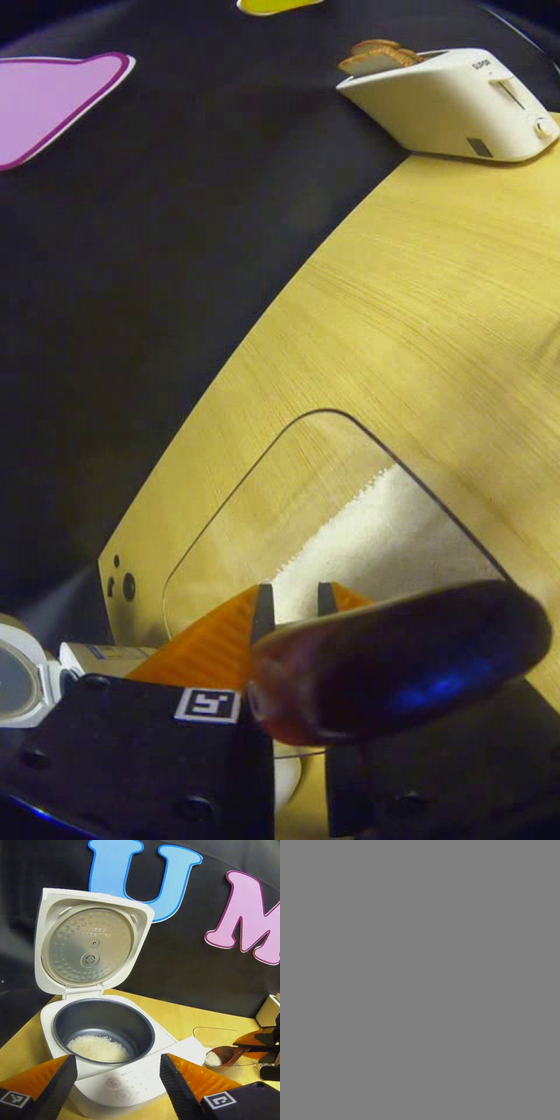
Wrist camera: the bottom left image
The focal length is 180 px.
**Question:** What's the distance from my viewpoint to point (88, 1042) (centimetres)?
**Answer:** 39.6 centimeters.

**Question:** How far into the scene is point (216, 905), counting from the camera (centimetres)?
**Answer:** 47.0 centimeters.

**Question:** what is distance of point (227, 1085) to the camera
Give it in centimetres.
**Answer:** 8.5 centimeters.

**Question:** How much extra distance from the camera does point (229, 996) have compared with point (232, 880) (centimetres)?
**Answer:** 29.0 centimeters.

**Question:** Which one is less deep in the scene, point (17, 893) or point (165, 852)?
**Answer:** Point (165, 852).

